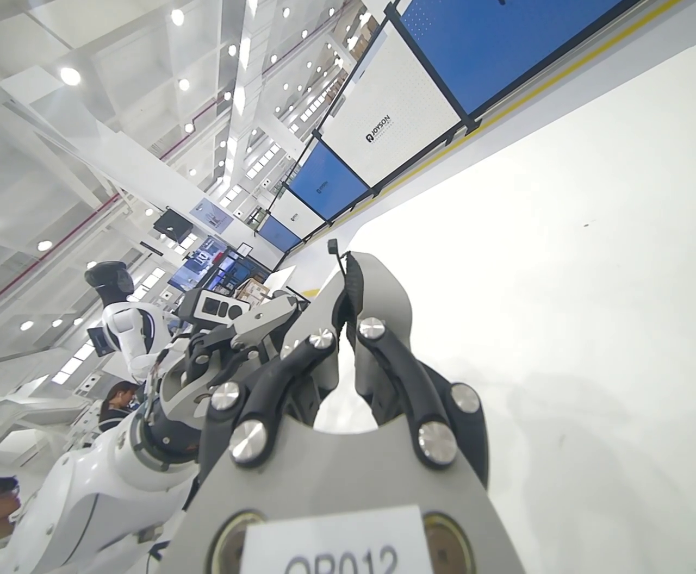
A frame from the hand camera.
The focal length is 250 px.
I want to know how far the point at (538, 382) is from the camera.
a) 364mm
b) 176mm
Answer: b)
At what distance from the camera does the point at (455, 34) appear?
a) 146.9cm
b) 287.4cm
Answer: a)
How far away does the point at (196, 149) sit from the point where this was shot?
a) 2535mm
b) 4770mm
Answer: b)
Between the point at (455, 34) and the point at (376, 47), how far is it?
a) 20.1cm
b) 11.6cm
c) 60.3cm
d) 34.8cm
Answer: c)
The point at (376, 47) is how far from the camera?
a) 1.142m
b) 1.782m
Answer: b)
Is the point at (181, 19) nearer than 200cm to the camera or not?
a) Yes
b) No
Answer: b)
